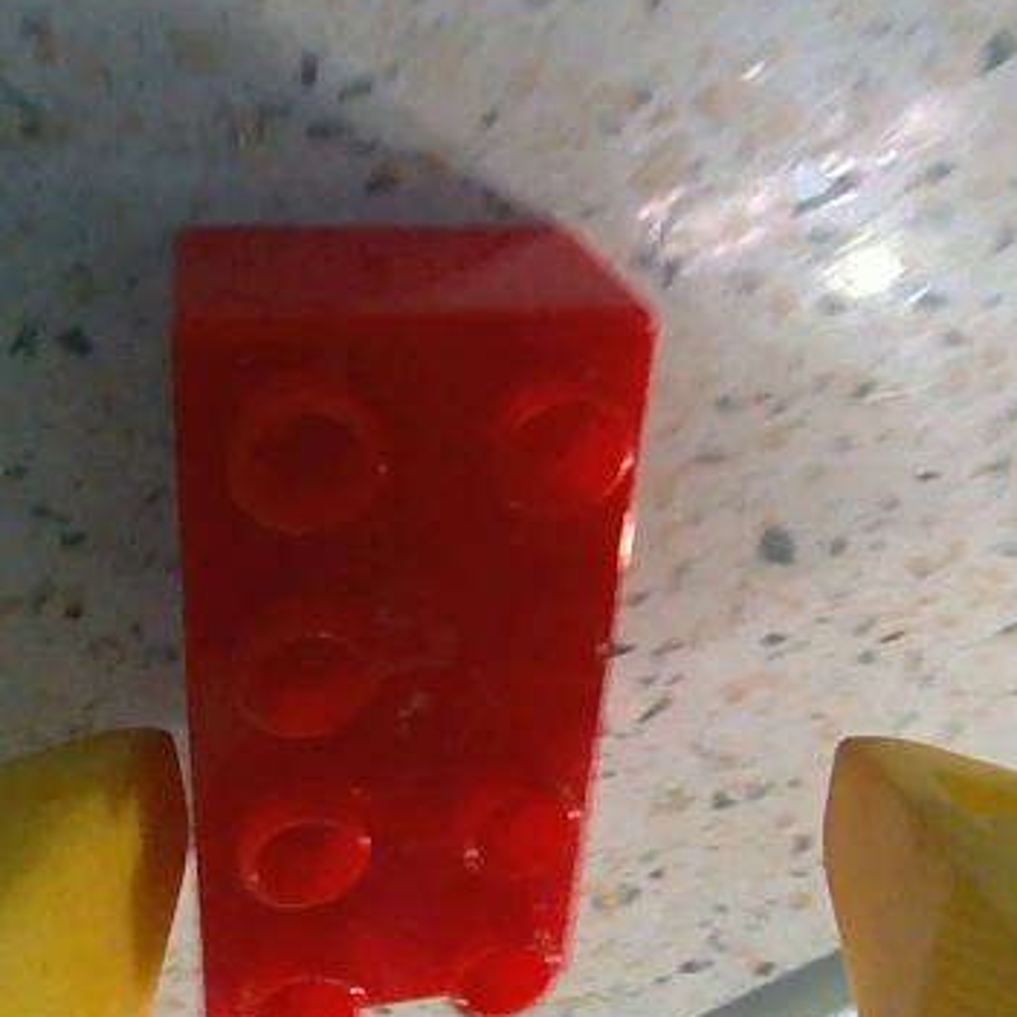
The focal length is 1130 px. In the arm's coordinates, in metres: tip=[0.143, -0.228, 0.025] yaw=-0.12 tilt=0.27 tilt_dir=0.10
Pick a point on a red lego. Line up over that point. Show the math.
Red lego: pixel (401, 644)
Spot straight below the gripper: (501, 795)
Gap right in the image ≈ -0.008 m
Gap up in the image ≈ 0.019 m
Image right, in the arm's axes = (cos(yaw), sin(yaw)) = (cos(-0.12), sin(-0.12)) = (0.993, -0.120)
Image up, in the arm's axes = (-sin(yaw), cos(yaw)) = (0.120, 0.993)
Move = gap right · image right + gap up · image up = -0.008 · (0.993, -0.120) + 0.019 · (0.120, 0.993) = (-0.006, 0.020) m
New position = tip + move = (0.143, -0.228) + (-0.006, 0.020) = (0.137, -0.208) m
Distance to move = √((-0.006)² + 0.020²) = 0.021 m
Lined up already (within 0.02 m)? 0.021 ≥ 0.02, so no
